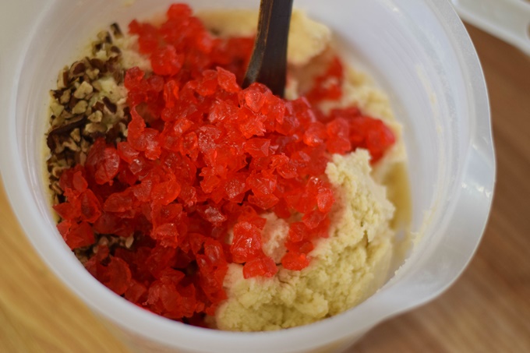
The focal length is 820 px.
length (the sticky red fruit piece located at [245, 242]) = 1.8cm.
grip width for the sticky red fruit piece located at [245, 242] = 1.3cm.
